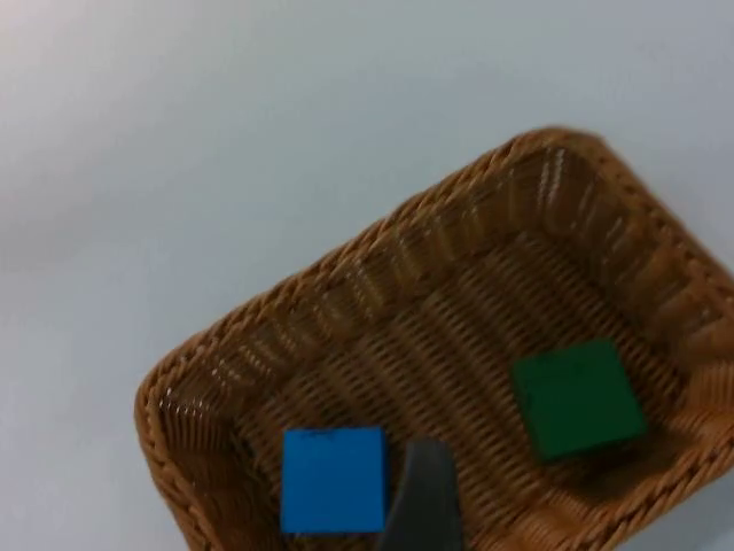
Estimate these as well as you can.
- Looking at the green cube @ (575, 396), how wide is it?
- Looks like 54 millimeters.
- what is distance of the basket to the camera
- 375 millimeters from the camera.
